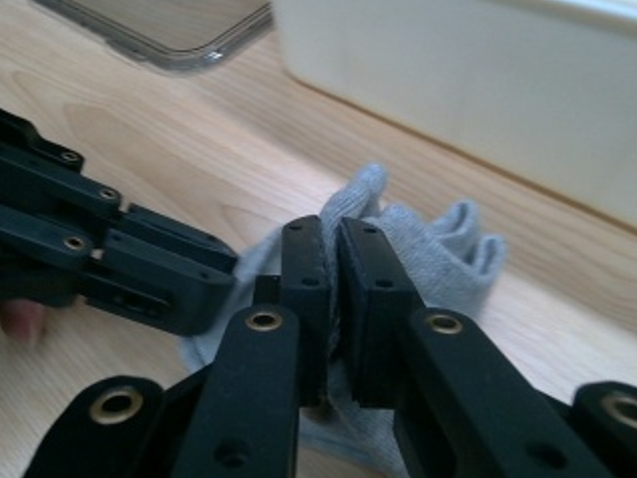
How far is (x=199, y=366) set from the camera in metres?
0.139

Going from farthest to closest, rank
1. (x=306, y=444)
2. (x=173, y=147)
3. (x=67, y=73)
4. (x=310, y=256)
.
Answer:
1. (x=67, y=73)
2. (x=173, y=147)
3. (x=306, y=444)
4. (x=310, y=256)

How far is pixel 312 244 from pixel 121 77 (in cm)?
21.7

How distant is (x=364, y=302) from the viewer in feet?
0.246

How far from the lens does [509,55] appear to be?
0.487ft

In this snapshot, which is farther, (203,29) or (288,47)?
(203,29)

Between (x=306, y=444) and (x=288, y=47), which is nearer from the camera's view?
(x=306, y=444)

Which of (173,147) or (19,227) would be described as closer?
(19,227)

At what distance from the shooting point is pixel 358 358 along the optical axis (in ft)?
0.255

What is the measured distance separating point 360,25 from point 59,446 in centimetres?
17.8

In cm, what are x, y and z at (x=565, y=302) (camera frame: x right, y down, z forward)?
(8.7, 2.2, 15.8)

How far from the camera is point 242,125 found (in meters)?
0.220

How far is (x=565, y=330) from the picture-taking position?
15.2 cm

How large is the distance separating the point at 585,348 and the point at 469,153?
0.089 metres

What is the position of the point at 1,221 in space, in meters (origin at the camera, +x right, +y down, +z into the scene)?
(-0.080, -0.004, 0.105)

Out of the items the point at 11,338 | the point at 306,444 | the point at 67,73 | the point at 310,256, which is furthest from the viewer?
the point at 67,73

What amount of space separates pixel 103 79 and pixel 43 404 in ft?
0.617

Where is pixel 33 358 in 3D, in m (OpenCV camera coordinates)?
(-0.106, 0.044, 0.155)

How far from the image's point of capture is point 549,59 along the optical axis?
5.54 inches

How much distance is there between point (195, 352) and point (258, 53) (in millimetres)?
185

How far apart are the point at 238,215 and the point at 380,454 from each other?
11.3 centimetres

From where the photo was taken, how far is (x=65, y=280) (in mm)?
115

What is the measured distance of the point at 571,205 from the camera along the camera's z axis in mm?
181
